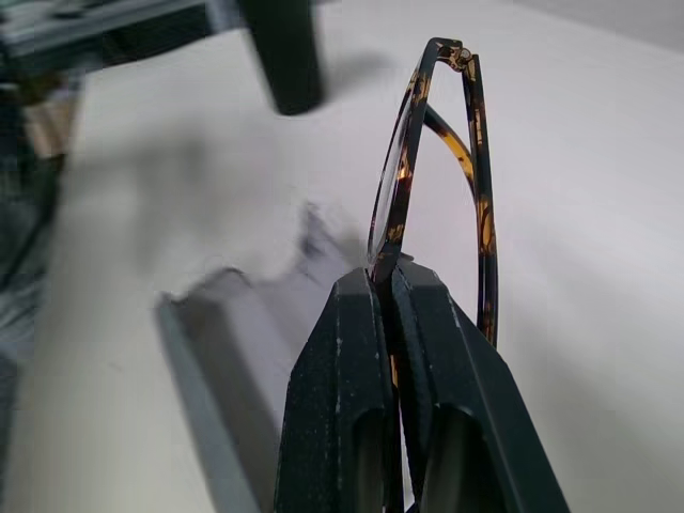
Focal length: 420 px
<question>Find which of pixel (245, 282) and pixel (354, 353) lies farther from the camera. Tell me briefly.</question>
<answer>Pixel (245, 282) is more distant.</answer>
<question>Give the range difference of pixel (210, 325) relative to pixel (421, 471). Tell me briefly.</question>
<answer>The gap is 18.3 cm.</answer>
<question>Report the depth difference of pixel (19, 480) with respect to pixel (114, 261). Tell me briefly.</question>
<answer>Approximately -10.8 cm.</answer>
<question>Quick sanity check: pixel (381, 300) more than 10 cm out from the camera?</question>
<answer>Nope.</answer>
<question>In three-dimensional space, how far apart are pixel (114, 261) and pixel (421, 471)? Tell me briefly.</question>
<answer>About 32.1 cm apart.</answer>
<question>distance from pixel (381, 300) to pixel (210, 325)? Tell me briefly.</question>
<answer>approx 18.4 cm</answer>
